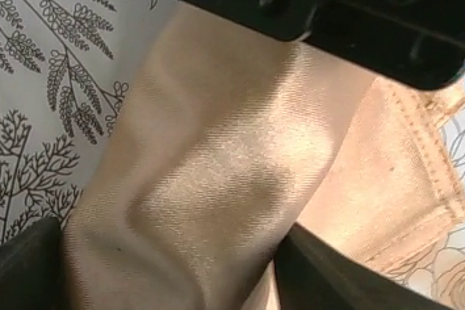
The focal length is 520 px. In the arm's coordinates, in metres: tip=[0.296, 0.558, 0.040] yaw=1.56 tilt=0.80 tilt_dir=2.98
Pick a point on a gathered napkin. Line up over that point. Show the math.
Gathered napkin: pixel (250, 134)
Where the gripper would land: (165, 229)
Error right in the picture ≈ 0.017 m
Error up in the picture ≈ 0.028 m
Picture right, in the arm's axes = (cos(yaw), sin(yaw)) = (cos(1.56), sin(1.56)) = (0.011, 1.000)
Picture up, in the arm's axes = (-sin(yaw), cos(yaw)) = (-1.000, 0.011)
Move = error right · picture right + error up · picture up = 0.017 · (0.011, 1.000) + 0.028 · (-1.000, 0.011) = (-0.028, 0.017) m
Goal = tip + move = (0.296, 0.558) + (-0.028, 0.017) = (0.268, 0.575) m
Length of the move = √((-0.028)² + 0.017²) = 0.033 m
Lined up before the move (within 0.02 m)? 0.033 ≥ 0.02, so no
